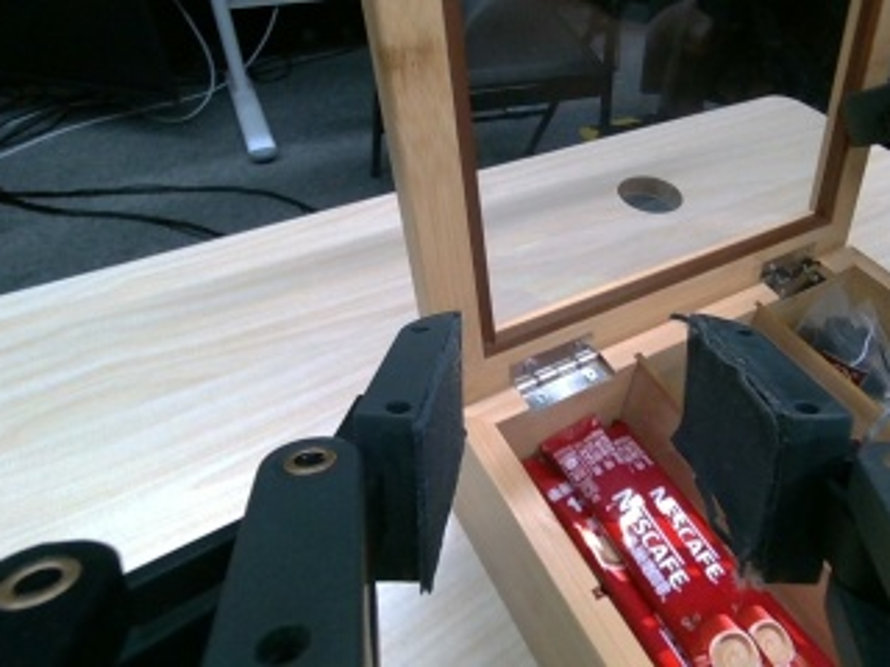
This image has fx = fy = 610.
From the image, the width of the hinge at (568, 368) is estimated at 1.7cm.
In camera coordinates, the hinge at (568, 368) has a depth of 23.8cm.
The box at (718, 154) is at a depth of 25.9cm.
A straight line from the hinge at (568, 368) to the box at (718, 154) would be 11.4cm long.
